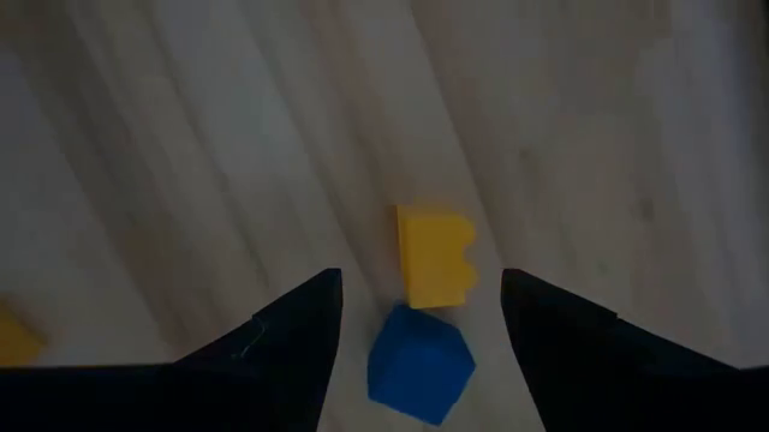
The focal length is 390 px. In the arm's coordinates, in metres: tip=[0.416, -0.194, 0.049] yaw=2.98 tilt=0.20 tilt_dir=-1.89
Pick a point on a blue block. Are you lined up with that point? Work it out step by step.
Blue block: at (421, 359)
Spot straight below the gripper: (418, 262)
Error right in the picture ~ 0.002 m
Error up in the picture ~ -0.036 m
Picture right, in the arm's axes = (cos(yaw), sin(yaw)) = (cos(2.98), sin(2.98)) = (-0.987, 0.161)
Picture up, in the arm's axes = (-sin(yaw), cos(yaw)) = (-0.161, -0.987)
Move = error right * picture right + error up * picture up = 0.002 * (-0.987, 0.161) + (-0.036) * (-0.161, -0.987) = (0.004, 0.036) m
New position = tip + move = (0.416, -0.194) + (0.004, 0.036) = (0.420, -0.158) m
Distance to move = sqrt(0.004**2 + 0.036**2) = 0.036 m
Lined up (within 0.02 m)? 0.036 >= 0.02, so no
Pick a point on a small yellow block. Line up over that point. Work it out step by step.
Small yellow block: at (436, 233)
Spot straight below the gripper: (418, 262)
Error right in the picture ~ 0.005 m
Error up in the picture ~ 0.010 m
Picture right, in the arm's axes = (cos(yaw), sin(yaw)) = (cos(2.98), sin(2.98)) = (-0.987, 0.161)
Picture up, in the arm's axes = (-sin(yaw), cos(yaw)) = (-0.161, -0.987)
Move = error right * picture right + error up * picture up = 0.005 * (-0.987, 0.161) + 0.010 * (-0.161, -0.987) = (-0.007, -0.009) m
New position = tip + move = (0.416, -0.194) + (-0.007, -0.009) = (0.409, -0.203) m
Distance to move = sqrt((-0.007)**2 + (-0.009)**2) = 0.011 m
Already lined up (within 0.02 m)? 0.011 < 0.02, so yes
